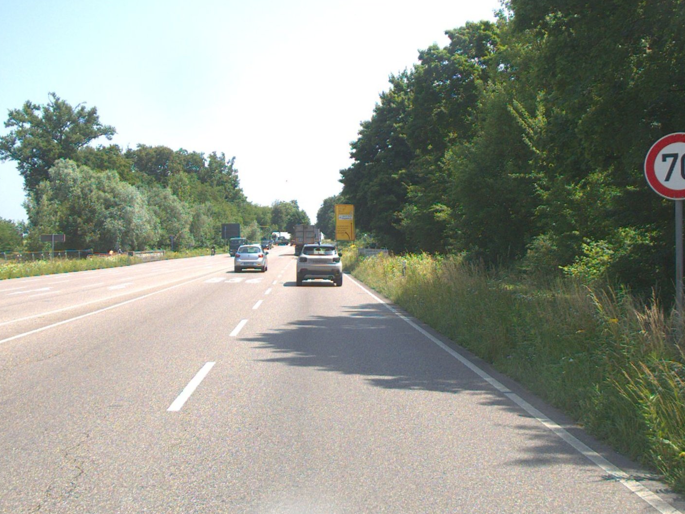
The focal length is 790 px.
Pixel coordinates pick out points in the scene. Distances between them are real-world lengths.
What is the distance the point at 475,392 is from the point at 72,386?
4443 millimetres

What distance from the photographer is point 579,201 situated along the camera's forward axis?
2978 centimetres

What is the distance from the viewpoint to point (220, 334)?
45.4 ft

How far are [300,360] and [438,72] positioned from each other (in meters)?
36.4

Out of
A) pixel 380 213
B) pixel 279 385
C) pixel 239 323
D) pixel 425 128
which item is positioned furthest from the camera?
pixel 380 213

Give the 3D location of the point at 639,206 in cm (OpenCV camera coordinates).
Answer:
(845, -137, 2261)

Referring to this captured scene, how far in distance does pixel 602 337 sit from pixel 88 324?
1115cm

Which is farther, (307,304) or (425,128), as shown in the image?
(425,128)

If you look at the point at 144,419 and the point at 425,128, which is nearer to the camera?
the point at 144,419

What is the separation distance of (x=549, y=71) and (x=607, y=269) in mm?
12142

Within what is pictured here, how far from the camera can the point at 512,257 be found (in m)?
43.2

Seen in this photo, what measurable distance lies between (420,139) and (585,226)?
19.0m

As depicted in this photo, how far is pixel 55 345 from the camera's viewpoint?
1223 cm

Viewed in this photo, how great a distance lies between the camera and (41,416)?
7173mm

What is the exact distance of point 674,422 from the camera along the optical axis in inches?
220

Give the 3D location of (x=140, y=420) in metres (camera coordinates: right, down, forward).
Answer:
(-1.82, 1.40, 7.08)

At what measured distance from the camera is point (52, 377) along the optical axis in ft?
30.6

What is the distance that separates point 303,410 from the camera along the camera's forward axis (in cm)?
761

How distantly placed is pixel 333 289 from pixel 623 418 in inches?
900

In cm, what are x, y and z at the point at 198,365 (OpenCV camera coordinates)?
(-189, 136, 1035)

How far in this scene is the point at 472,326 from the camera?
12755 millimetres

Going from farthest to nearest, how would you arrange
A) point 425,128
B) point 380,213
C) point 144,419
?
1. point 380,213
2. point 425,128
3. point 144,419

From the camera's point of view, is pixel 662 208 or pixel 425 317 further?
pixel 662 208
